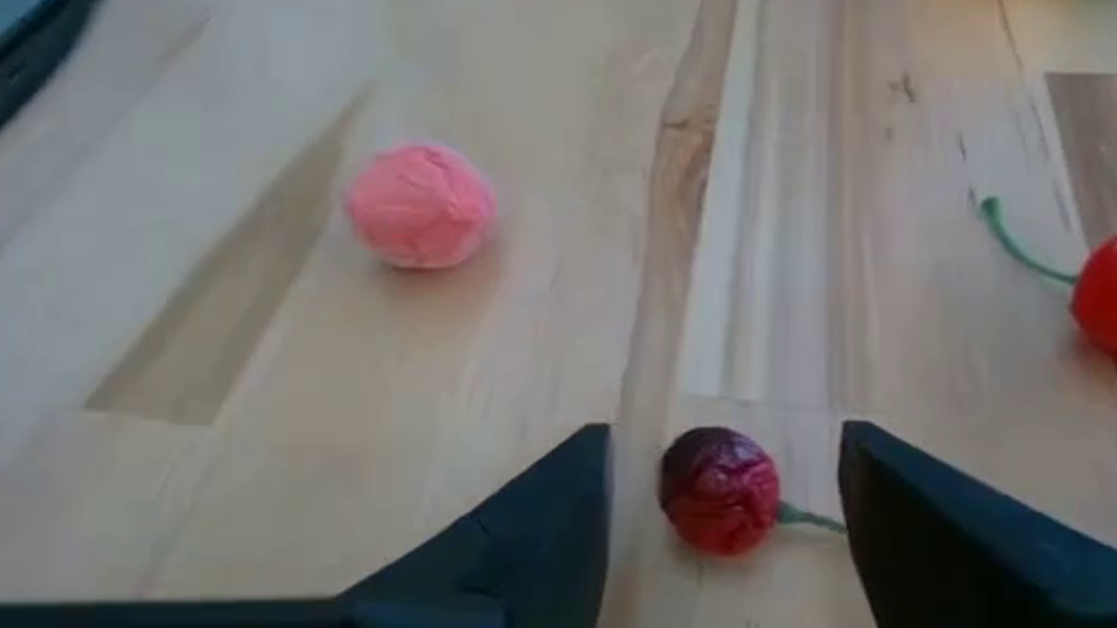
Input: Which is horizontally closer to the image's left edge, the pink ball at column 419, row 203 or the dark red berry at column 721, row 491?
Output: the pink ball
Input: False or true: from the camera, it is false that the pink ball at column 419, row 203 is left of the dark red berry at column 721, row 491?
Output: false
